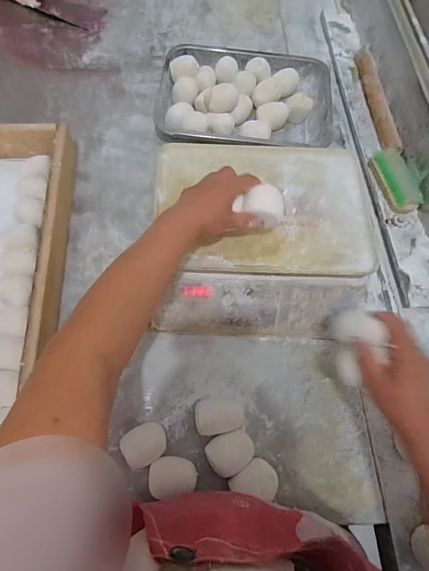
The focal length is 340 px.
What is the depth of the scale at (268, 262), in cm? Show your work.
Edges: (154, 214), (372, 214)
True size ≈ 36.1 cm
Size in the image = 372 - 154 = 218 px
Depth = focal length * true size / size in the image = 340 * 36.1 / 218 = 56.3 cm
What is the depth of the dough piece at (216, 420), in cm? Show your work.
Edges: (194, 417), (244, 417)
True size ≈ 7.4 cm
Size in the image = 244 - 194 = 50 px
Depth = focal length * true size / size in the image = 340 * 7.4 / 50 = 50.3 cm
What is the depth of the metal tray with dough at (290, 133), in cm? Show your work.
Edges: (156, 93), (332, 99)
True size ≈ 37.2 cm
Size in the image = sqrt((332 - 156)^2 + (99 - 93)^2) = 176 px
Depth = focal length * true size / size in the image = 340 * 37.2 / 176 = 71.9 cm
